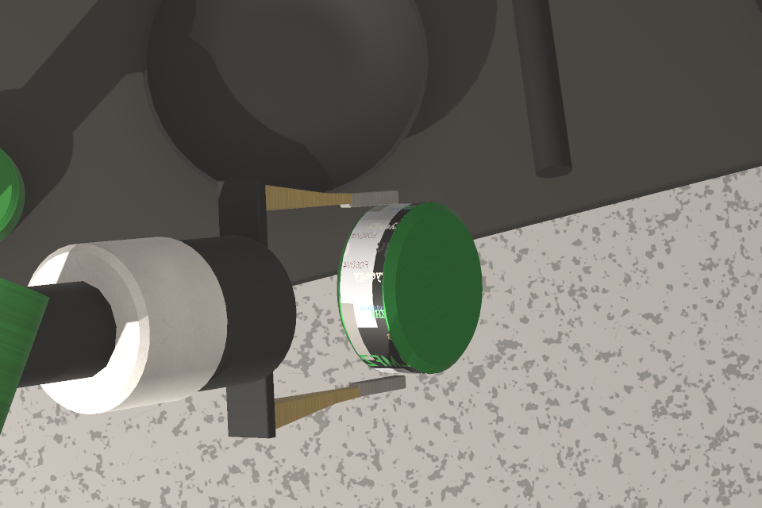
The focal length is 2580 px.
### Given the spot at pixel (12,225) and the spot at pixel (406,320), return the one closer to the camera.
The spot at pixel (406,320).

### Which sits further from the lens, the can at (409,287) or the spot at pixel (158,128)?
The spot at pixel (158,128).

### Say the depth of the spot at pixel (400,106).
About 161 cm.

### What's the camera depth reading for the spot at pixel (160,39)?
About 161 cm.

